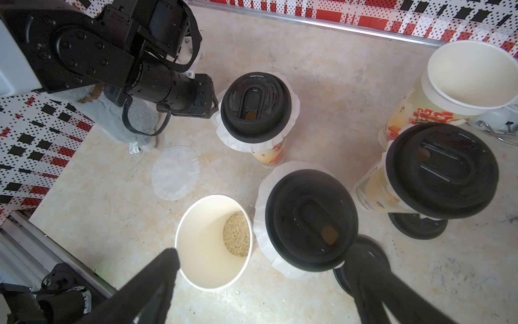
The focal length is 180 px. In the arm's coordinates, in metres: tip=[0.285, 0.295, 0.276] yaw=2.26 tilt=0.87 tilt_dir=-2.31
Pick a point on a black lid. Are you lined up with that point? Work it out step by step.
Black lid: at (312, 216)
Spot straight below the gripper: (275, 253)
Gap right in the image ≈ 0.035 m
Gap up in the image ≈ 0.030 m
Image right, in the arm's axes = (cos(yaw), sin(yaw)) = (cos(2.26), sin(2.26)) = (-0.636, 0.772)
Image up, in the arm's axes = (-sin(yaw), cos(yaw)) = (-0.772, -0.636)
Move = gap right × image right + gap up × image up = 0.035 × (-0.636, 0.772) + 0.030 × (-0.772, -0.636) = (-0.045, 0.008) m
New position = tip + move = (0.285, 0.295) + (-0.045, 0.008) = (0.240, 0.303) m
Length of the move = √((-0.045)² + 0.008²) = 0.046 m
Lined up (within 0.02 m)? 0.046 ≥ 0.02, so no
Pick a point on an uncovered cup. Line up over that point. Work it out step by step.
Uncovered cup: at (207, 271)
Spot straight below the gripper: (275, 253)
Gap right in the image ≈ -0.083 m
Gap up in the image ≈ -0.022 m
Image right, in the arm's axes = (cos(yaw), sin(yaw)) = (cos(2.26), sin(2.26)) = (-0.636, 0.772)
Image up, in the arm's axes = (-sin(yaw), cos(yaw)) = (-0.772, -0.636)
Move = gap right × image right + gap up × image up = -0.083 × (-0.636, 0.772) + (-0.022) × (-0.772, -0.636) = (0.070, -0.050) m
New position = tip + move = (0.285, 0.295) + (0.070, -0.050) = (0.355, 0.245) m
Length of the move = √(0.070² + (-0.050)²) = 0.086 m
Lined up to begin with (within 0.02 m)? 0.086 ≥ 0.02, so no
